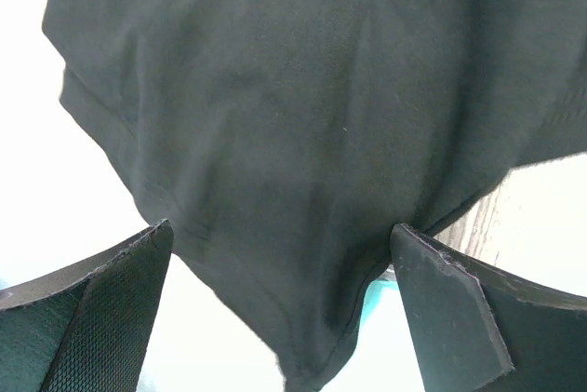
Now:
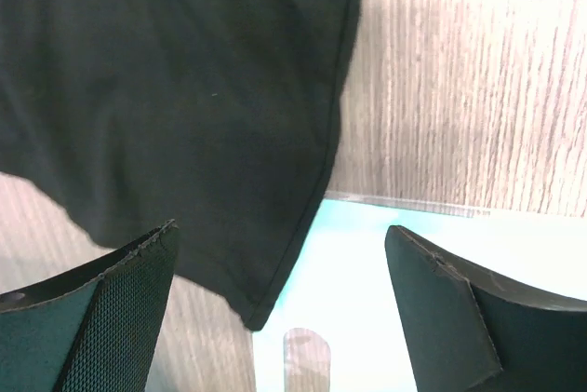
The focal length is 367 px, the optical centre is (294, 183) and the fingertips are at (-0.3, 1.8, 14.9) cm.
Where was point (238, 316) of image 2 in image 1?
[284, 378]
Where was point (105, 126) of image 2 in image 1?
[219, 121]
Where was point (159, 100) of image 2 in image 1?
[293, 117]
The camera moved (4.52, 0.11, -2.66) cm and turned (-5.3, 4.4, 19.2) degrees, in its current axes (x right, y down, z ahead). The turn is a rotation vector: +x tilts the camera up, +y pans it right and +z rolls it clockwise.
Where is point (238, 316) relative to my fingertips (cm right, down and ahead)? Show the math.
Same point in image 1: (284, 378)
Lens distortion: small
Without the rotation = (284, 378) rotated by (5.3, -4.4, -19.2) degrees = (314, 334)
Parallax in x = 314 - 238 = 76 px
Pixels from centre = 314 - 294 = 20 px
Depth = (focal length * move right - pixels from centre * move ahead) / parallax = (367 * 4.52 - 20 * (-2.66)) / 76 = (1658.84 - (-53.2)) / 76 = 1712.04 / 76 = 22.5 cm
Right of the camera = (x - centre x) * depth / focal length = (238 - 294) * 22.5 / 367 = -3.4 cm
Down from the camera = (y - centre y) * depth / focal length = (316 - 183) * 22.5 / 367 = 8.2 cm
From the fingertips = (right, down, depth) - fingertips = (-3.4, 8.2, 22.5) - (-0.3, 1.8, 14.9) = (-3.1, 6.4, 7.6) cm
Between the fingers? no
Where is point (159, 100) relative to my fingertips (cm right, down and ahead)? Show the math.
Same point in image 1: (293, 117)
Lens distortion: small
Without the rotation = (293, 117) rotated by (5.3, -4.4, -19.2) degrees = (237, 90)
Parallax in x = 237 - 159 = 78 px
Pixels from centre = 237 - 294 = -57 px
Depth = (focal length * move right - pixels from centre * move ahead) / parallax = (367 * 4.52 - (-57) * (-2.66)) / 78 = (1658.84 - 151.62) / 78 = 1507.22 / 78 = 19.3 cm
Right of the camera = (x - centre x) * depth / focal length = (159 - 294) * 19.3 / 367 = -7.1 cm
Down from the camera = (y - centre y) * depth / focal length = (100 - 183) * 19.3 / 367 = -4.4 cm
From the fingertips = (right, down, depth) - fingertips = (-7.1, -4.4, 19.3) - (-0.3, 1.8, 14.9) = (-6.8, -6.2, 4.4) cm
Between the fingers? no
